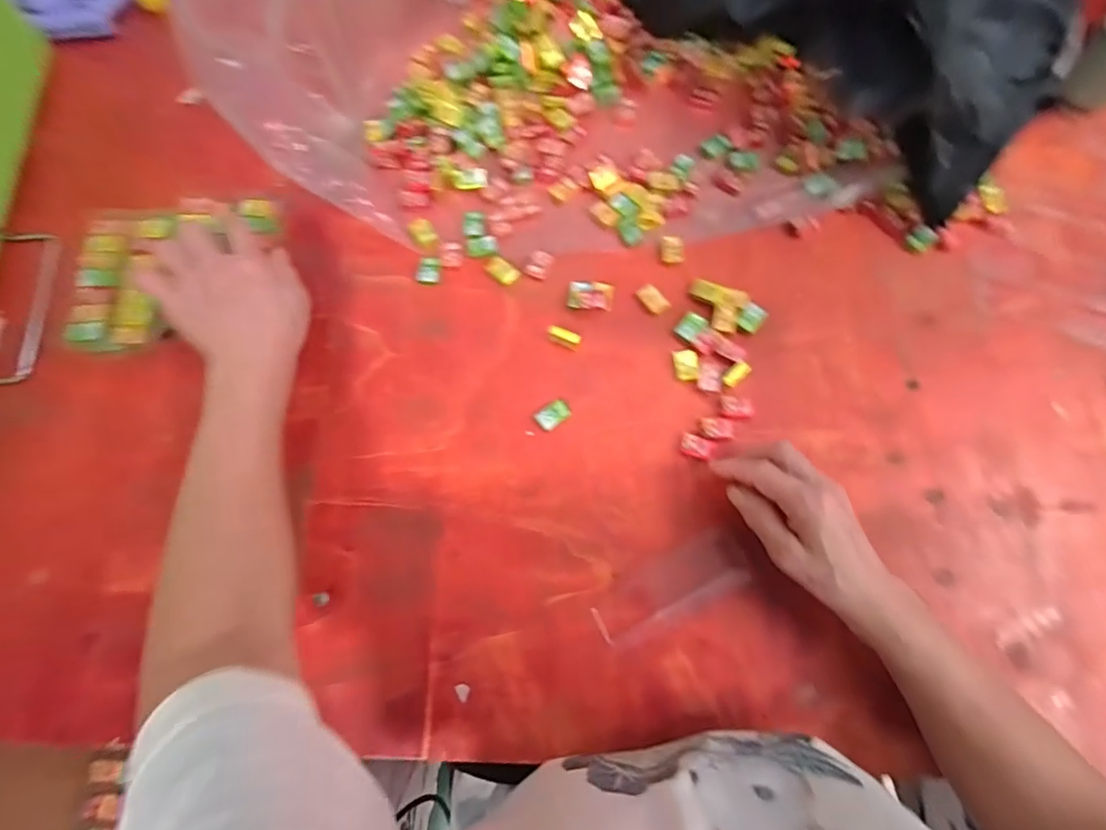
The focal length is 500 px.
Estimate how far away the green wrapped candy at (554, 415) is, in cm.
42.3
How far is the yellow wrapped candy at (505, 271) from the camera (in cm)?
45.7
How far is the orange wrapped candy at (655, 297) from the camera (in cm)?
44.4
